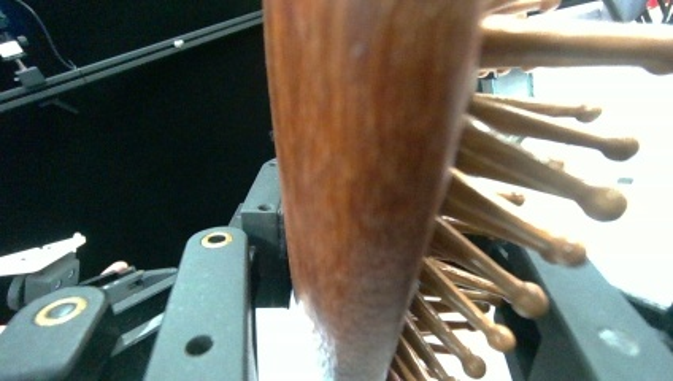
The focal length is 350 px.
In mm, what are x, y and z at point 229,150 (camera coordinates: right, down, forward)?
(-376, -142, 1218)

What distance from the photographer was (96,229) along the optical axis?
1.051 meters

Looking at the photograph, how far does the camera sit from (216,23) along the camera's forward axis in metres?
1.084

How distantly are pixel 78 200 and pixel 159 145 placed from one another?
0.905 feet

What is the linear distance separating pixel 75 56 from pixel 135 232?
0.539 metres

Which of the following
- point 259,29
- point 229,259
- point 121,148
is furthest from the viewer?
point 259,29

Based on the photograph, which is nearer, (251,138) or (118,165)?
(118,165)

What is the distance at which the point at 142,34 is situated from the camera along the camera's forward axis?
975 millimetres

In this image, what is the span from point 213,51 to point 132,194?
1.715 ft

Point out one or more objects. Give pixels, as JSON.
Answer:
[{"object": "brush", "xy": [365, 183]}]

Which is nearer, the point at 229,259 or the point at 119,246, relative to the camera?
the point at 229,259

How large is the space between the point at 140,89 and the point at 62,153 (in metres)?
0.274

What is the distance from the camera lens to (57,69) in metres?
0.876

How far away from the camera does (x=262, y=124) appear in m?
1.268

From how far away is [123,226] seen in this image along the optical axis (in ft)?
3.590

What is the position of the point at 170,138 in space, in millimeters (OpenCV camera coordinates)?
(-530, -164, 1102)

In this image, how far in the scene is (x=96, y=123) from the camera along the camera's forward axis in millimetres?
976

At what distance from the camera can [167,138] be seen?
109.8 cm
